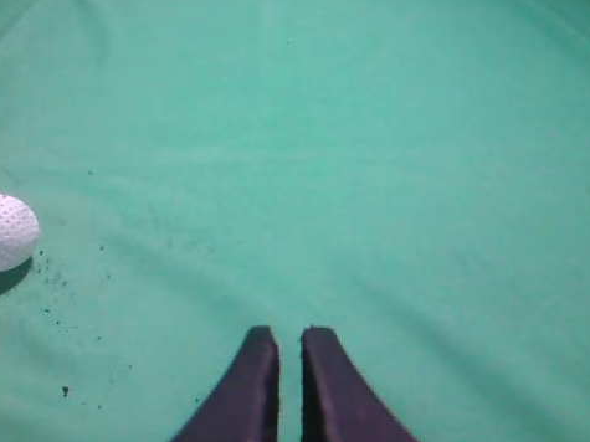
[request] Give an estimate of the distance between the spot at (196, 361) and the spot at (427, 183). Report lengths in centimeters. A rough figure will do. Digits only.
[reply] 16
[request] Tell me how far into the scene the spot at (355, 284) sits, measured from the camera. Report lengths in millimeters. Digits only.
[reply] 293
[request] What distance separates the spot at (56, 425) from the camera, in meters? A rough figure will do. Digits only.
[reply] 0.25
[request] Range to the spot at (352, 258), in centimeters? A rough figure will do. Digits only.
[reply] 31
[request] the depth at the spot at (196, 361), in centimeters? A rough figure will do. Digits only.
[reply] 27
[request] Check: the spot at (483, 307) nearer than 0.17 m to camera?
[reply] no
